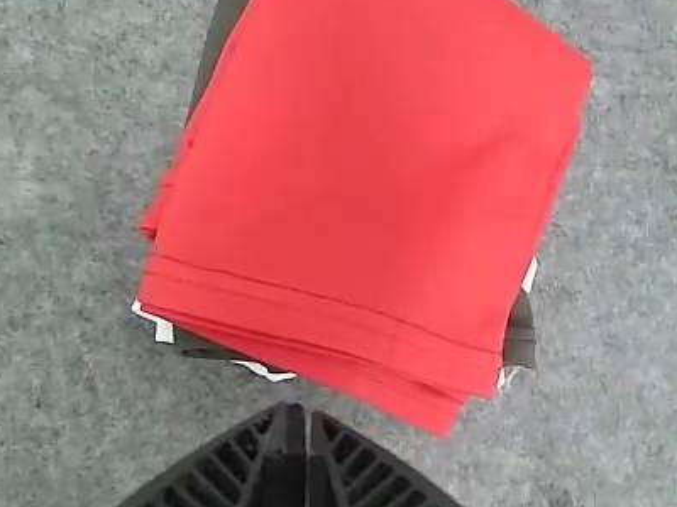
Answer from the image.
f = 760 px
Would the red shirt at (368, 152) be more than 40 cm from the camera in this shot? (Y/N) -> N
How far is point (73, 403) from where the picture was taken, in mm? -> 298 mm
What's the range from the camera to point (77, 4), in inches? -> 12.9 in
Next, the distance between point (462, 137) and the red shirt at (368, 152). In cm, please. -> 4.2 cm
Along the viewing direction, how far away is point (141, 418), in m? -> 0.305 m
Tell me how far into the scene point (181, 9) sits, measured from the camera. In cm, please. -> 34.2 cm
